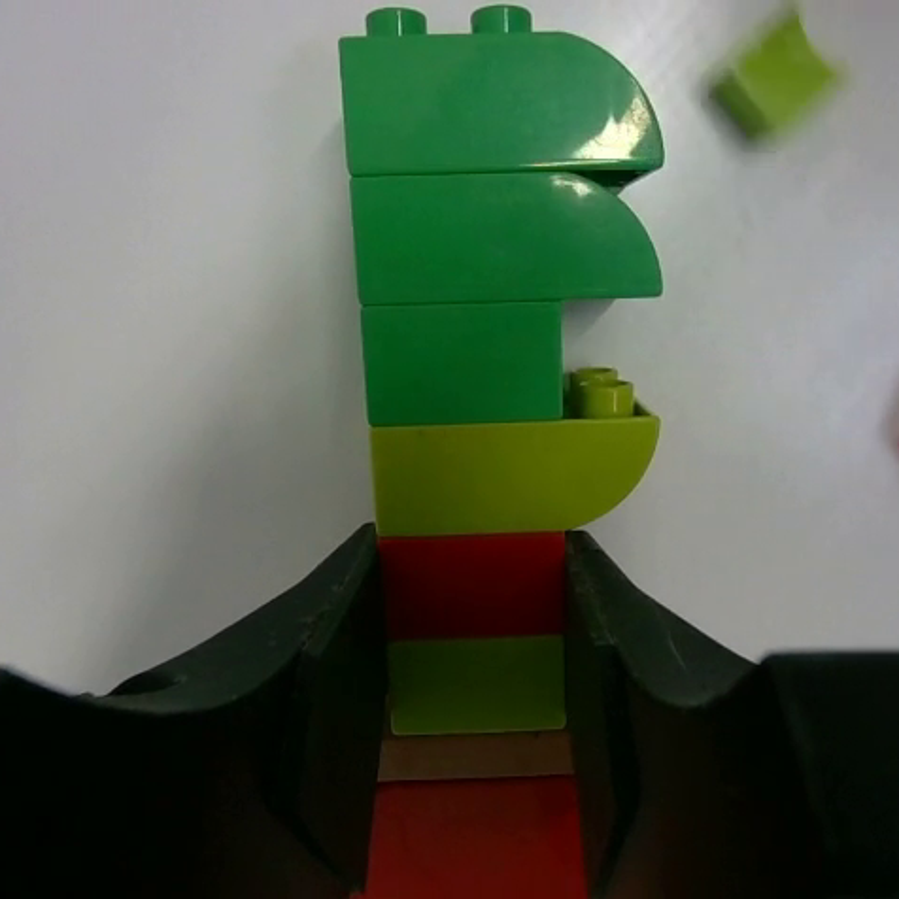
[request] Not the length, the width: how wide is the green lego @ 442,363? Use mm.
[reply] About 19 millimeters, judging by the image.
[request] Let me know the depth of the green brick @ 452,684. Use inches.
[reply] 5.3 inches from the camera.
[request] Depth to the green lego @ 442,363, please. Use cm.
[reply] 11.7 centimeters from the camera.
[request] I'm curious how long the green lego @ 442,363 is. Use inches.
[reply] Maybe 1.2 inches.
